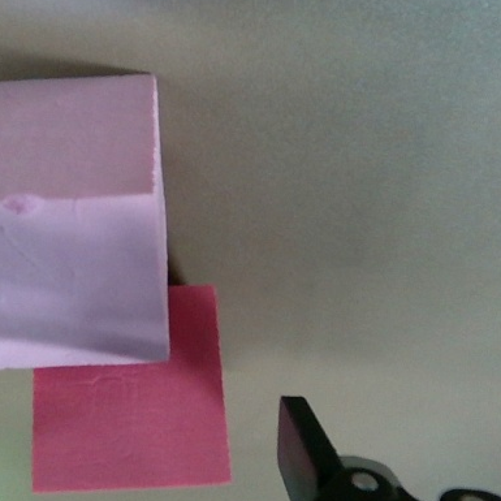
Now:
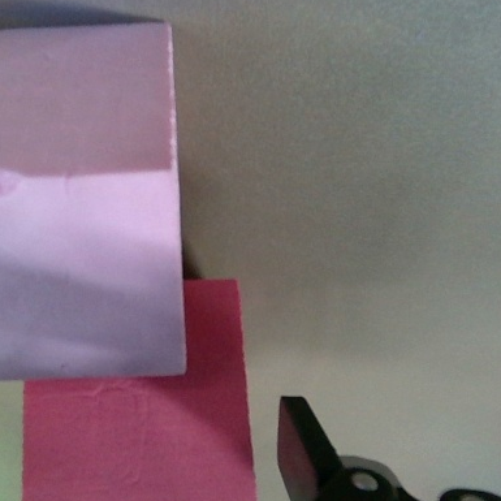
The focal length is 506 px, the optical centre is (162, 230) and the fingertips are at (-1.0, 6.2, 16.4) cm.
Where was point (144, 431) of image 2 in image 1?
[135, 413]
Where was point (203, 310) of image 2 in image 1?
[185, 310]
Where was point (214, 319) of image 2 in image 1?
[194, 318]
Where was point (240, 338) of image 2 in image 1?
[216, 334]
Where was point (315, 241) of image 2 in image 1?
[285, 253]
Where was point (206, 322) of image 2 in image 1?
[187, 320]
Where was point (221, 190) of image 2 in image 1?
[201, 210]
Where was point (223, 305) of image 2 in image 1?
[202, 306]
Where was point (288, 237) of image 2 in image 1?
[261, 250]
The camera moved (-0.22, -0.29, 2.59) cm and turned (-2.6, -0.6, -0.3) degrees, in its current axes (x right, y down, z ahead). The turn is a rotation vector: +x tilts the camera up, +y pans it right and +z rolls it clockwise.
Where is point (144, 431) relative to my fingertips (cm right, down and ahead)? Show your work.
Same point in image 1: (135, 413)
Lens distortion: small
Corrected for the turn = (135, 413) rotated by (2.6, 0.6, 0.3) degrees = (140, 387)
Disparity in y = 387 - 431 = -44 px
Pixels from centre = 387 - 230 = 157 px
Depth = (focal length * move down - pixels from centre * move ahead) / disparity = (506 * (-0.29) - 157 * 2.59) / (-44) = (-146.74 - 406.63) / (-44) = -553.37 / (-44) = 12.6 cm
Right of the camera = (x - centre x) * depth / focal length = (144 - 162) * 12.6 / 506 = -0.4 cm
Down from the camera = (y - centre y) * depth / focal length = (431 - 230) * 12.6 / 506 = 5.0 cm
Offset = (right, down, depth) - fingertips = (-0.4, 5.0, 12.6) - (-1.0, 6.2, 16.4) = (0.6, -1.2, -3.8) cm
If I closed now, would that point be between the fingertips? maybe
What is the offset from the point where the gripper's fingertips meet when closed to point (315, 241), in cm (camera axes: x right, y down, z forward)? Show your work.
Same point in image 1: (285, 253)
Lens distortion: small
Corrected for the turn = (285, 253) rotated by (2.6, 0.6, 0.3) degrees = (290, 231)
Disparity in x = 290 - 315 = -25 px
Pixels from centre = 290 - 162 = 128 px
Depth = (focal length * move right - pixels from centre * move ahead) / disparity = (506 * (-0.22) - 128 * 2.59) / (-25) = (-111.32 - 331.52) / (-25) = -442.84 / (-25) = 17.7 cm
Right of the camera = (x - centre x) * depth / focal length = (315 - 162) * 17.7 / 506 = 5.4 cm
Down from the camera = (y - centre y) * depth / focal length = (241 - 230) * 17.7 / 506 = 0.4 cm
Offset = (right, down, depth) - fingertips = (5.4, 0.4, 17.7) - (-1.0, 6.2, 16.4) = (6.4, -5.8, 1.3) cm
If I closed now, would that point be between the fingertips? no
